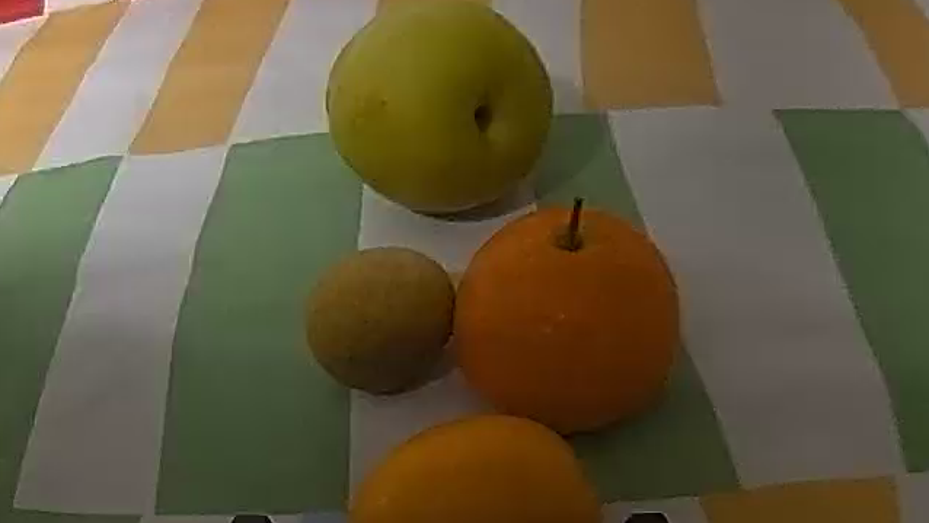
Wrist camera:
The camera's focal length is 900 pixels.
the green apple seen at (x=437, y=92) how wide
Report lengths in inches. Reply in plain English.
About 1.9 inches.

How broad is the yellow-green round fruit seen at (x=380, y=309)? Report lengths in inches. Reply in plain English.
Roughly 1.1 inches.

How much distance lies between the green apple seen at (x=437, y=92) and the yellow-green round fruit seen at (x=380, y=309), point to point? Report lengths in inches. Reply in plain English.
roughly 2.0 inches

